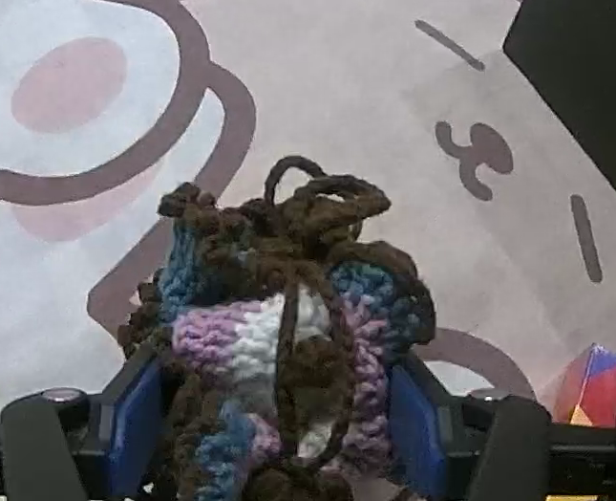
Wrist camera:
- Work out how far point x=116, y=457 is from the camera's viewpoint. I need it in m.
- Around 0.104 m.
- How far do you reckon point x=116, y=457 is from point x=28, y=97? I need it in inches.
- 7.3 in or so.
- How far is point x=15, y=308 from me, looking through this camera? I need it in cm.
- 20.7 cm, roughly.
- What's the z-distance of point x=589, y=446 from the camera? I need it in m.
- Point x=589, y=446 sits about 0.096 m away.
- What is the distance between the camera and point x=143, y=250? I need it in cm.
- The depth is 22.4 cm.
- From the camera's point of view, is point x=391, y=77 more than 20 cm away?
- Yes.
